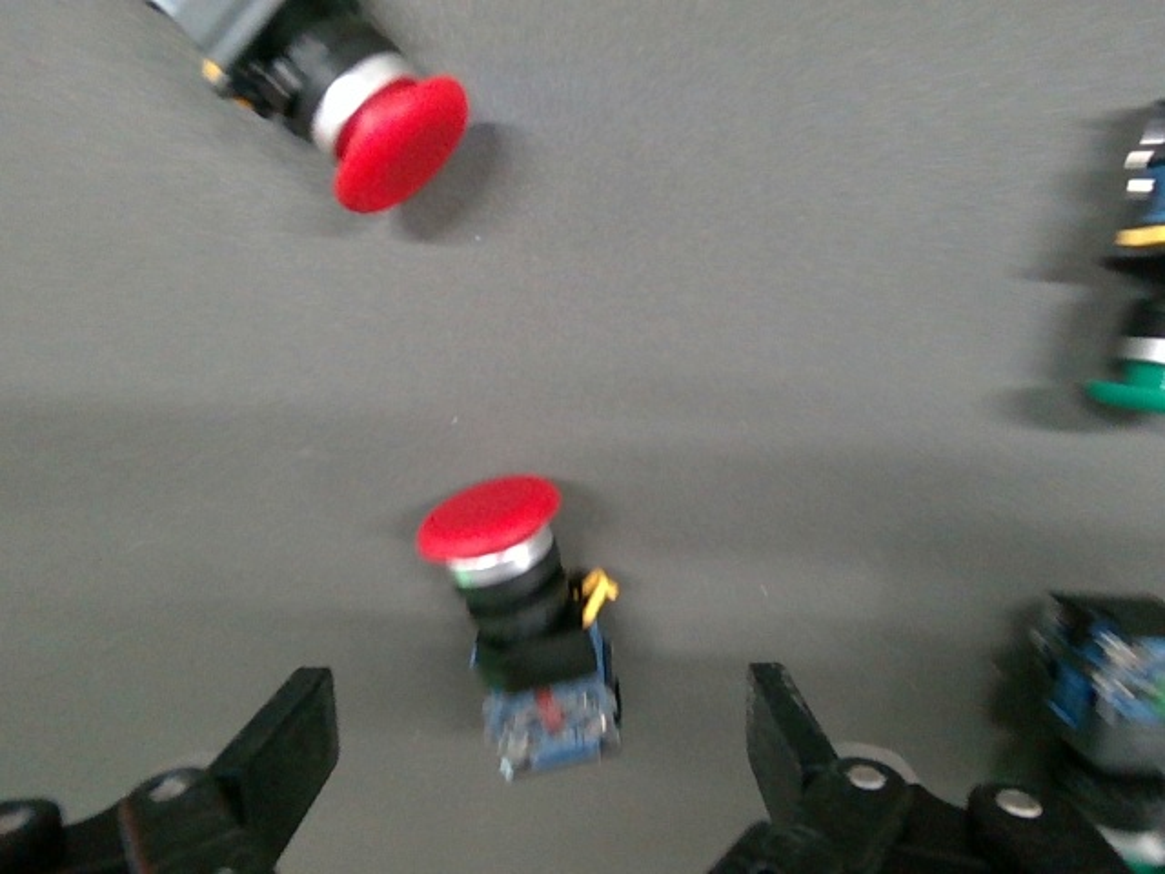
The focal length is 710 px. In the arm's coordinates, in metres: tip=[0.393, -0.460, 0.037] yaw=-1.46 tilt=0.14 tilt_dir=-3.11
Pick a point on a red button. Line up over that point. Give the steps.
Red button: pixel (519, 621)
Going straight down, the gripper lands at: (549, 664)
Offset right in the image ~ -0.007 m
Offset up in the image ~ 0.012 m
Image right, in the arm's axes = (cos(yaw), sin(yaw)) = (cos(-1.46), sin(-1.46)) = (0.111, -0.994)
Image up, in the arm's axes = (-sin(yaw), cos(yaw)) = (0.994, 0.111)
Move = offset right * image right + offset up * image up = -0.007 * (0.111, -0.994) + 0.012 * (0.994, 0.111) = (0.011, 0.008) m
Goal = tip + move = (0.393, -0.460) + (0.011, 0.008) = (0.404, -0.452) m
Distance to move = sqrt(0.011**2 + 0.008**2) = 0.014 m
Lined up before moving (within 0.02 m)? 0.014 < 0.02, so yes
